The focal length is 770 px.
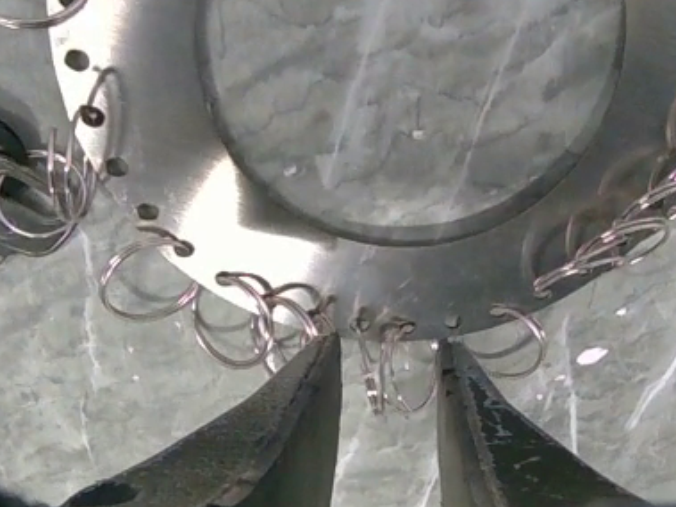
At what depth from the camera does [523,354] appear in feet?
0.661

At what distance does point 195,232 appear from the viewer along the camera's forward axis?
175 millimetres

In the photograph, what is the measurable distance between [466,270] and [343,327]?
33 millimetres

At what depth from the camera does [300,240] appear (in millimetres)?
178

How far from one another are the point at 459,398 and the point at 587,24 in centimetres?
9.2

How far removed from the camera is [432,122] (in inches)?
6.55

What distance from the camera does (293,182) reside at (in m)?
0.172

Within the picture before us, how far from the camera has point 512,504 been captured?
0.071m

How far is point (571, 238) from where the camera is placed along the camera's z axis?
181mm

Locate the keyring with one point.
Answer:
[163,45]

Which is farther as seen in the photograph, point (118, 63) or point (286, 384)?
point (118, 63)

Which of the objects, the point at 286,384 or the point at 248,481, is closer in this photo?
the point at 248,481

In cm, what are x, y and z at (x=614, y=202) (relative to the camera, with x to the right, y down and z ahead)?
(6.6, -1.2, 17.7)

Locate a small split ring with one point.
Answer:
(400, 377)

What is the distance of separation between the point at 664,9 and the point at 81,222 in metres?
0.133

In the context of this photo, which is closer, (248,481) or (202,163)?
(248,481)

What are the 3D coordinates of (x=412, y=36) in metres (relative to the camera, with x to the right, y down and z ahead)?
(0.016, -0.044, 0.157)

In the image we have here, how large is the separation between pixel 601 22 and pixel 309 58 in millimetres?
61

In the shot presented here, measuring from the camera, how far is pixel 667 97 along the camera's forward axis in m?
0.165
